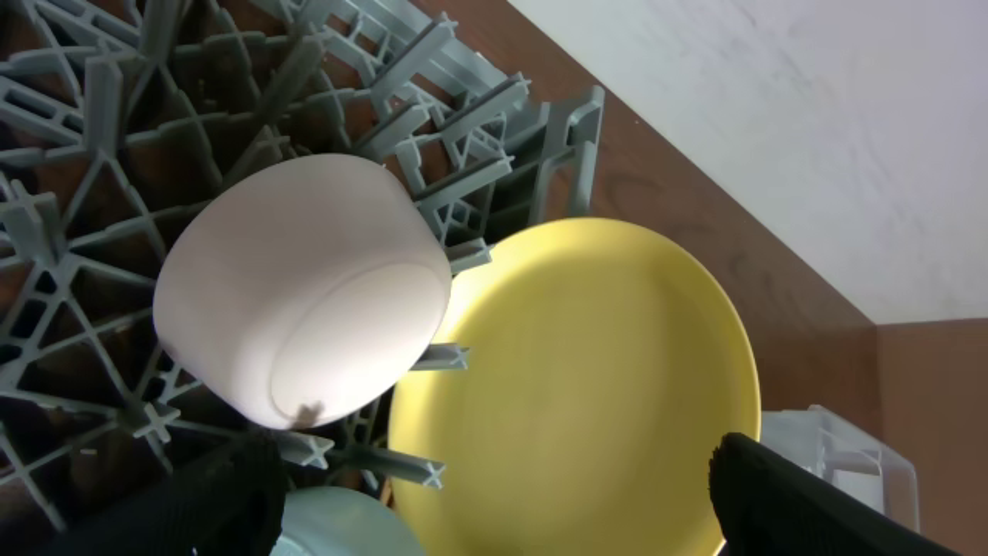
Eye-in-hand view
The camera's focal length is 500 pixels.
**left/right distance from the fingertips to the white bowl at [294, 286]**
It's 0.066 meters left.

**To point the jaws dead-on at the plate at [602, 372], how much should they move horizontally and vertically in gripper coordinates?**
It's 0.052 meters right and 0.077 meters down in the gripper's frame.

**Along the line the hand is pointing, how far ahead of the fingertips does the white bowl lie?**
About 0.074 meters along the axis.

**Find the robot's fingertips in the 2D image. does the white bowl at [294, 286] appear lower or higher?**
In the 2D image, the white bowl at [294, 286] appears higher than the robot's fingertips.

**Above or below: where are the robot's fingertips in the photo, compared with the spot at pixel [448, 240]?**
The robot's fingertips appear below the spot at pixel [448, 240] in the photo.

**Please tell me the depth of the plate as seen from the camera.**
Depth: 0.245 meters.

